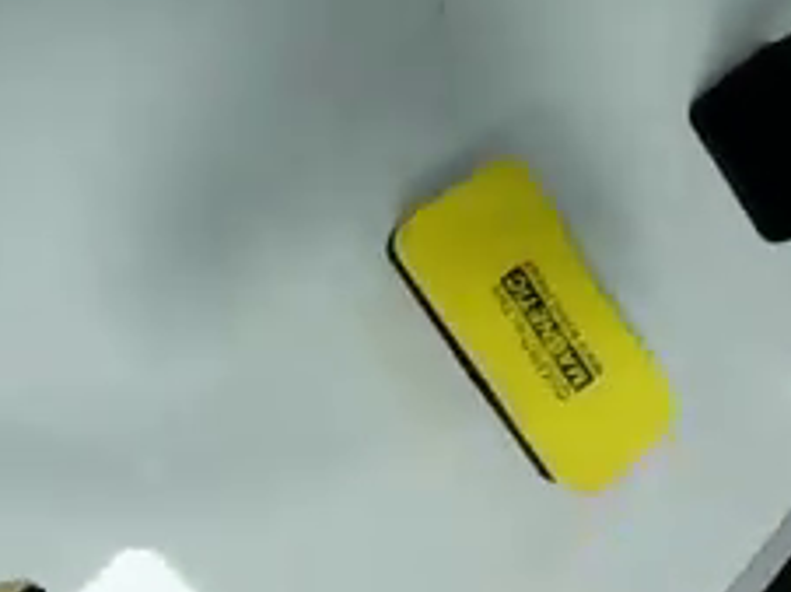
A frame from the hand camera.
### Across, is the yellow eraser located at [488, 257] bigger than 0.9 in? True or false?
True.

